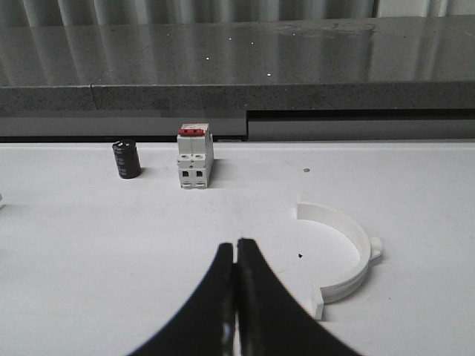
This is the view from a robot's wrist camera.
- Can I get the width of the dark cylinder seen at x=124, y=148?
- Around 2.8 cm, I'd say.
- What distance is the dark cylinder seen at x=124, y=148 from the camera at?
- The depth is 47.4 cm.
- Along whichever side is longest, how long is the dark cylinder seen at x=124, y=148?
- I'd put the dark cylinder seen at x=124, y=148 at 5.2 cm.
